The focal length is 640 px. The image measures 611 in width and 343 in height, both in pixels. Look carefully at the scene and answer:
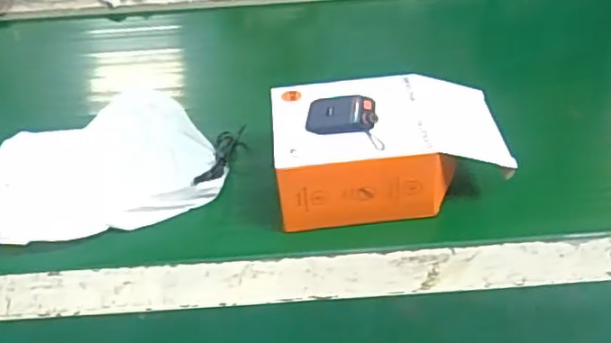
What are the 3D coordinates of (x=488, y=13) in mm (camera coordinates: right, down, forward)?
(228, -196, 800)

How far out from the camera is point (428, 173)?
0.45 m

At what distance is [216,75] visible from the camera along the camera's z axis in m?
0.89

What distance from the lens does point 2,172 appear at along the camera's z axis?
51.3 centimetres

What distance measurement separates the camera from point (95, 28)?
0.87 meters

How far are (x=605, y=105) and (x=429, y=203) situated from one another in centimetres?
55.0

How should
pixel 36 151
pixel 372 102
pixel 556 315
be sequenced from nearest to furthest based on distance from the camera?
pixel 556 315, pixel 372 102, pixel 36 151

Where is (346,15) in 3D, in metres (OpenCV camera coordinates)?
(0.054, -0.205, 0.854)

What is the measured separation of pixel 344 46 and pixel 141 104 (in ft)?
1.27

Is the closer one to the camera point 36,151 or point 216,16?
point 36,151

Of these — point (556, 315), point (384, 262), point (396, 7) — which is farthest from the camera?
point (396, 7)

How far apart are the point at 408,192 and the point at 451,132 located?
0.170 ft

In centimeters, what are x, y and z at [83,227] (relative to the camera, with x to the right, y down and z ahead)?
(-16.1, 4.1, 47.5)

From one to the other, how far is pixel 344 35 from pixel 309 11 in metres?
0.06

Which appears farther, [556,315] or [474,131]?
[474,131]

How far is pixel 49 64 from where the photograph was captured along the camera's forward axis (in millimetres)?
902

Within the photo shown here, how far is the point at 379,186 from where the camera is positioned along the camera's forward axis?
450 millimetres

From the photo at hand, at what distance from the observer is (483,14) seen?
801mm

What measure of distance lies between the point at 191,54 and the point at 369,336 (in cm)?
58.4

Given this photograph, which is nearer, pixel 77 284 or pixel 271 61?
pixel 77 284

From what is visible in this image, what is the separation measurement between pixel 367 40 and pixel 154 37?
28.5 centimetres

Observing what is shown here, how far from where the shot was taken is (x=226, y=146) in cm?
55.2

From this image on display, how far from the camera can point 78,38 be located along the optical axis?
34.58 inches
